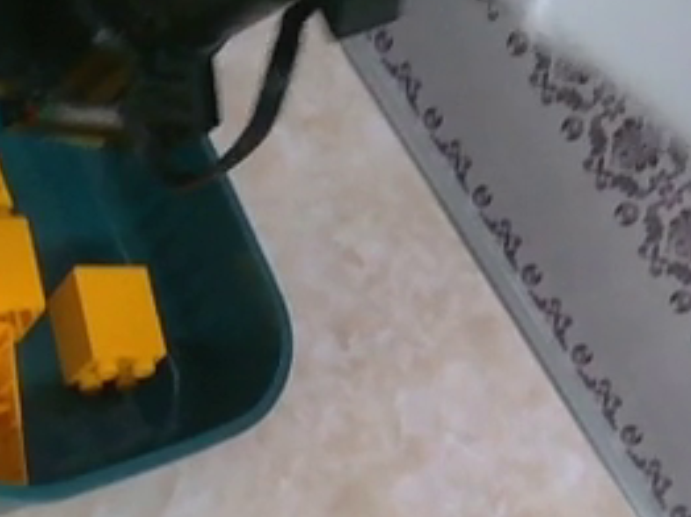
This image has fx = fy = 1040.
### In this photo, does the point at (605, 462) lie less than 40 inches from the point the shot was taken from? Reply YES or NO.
YES

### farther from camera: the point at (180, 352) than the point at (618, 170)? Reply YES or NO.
NO

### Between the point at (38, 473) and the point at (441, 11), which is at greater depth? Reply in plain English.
The more distant is the point at (441, 11).

